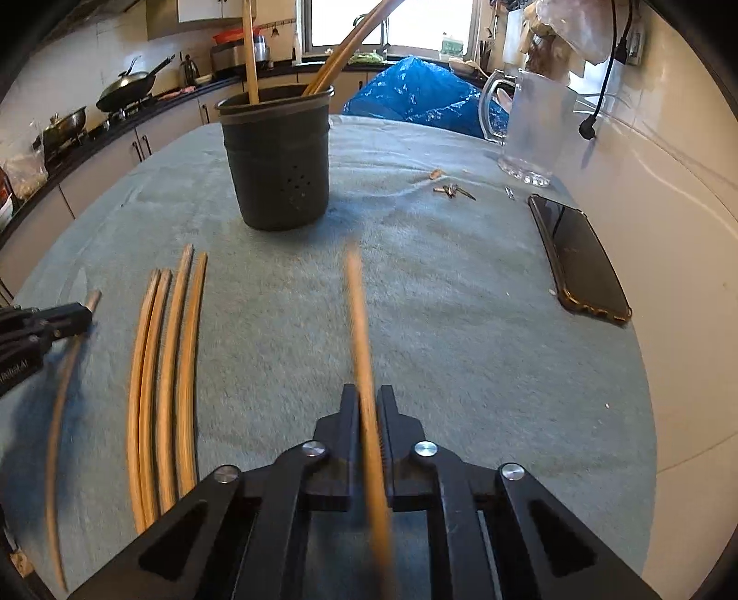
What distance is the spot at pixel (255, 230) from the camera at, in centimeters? ~20.1 cm
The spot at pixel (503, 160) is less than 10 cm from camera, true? Nope
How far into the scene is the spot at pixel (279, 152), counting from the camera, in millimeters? ~149 mm
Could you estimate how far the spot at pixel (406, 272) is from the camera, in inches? ~7.0 in
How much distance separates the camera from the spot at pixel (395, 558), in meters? ~0.084 m
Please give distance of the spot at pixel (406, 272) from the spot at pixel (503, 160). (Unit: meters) ~0.272 m
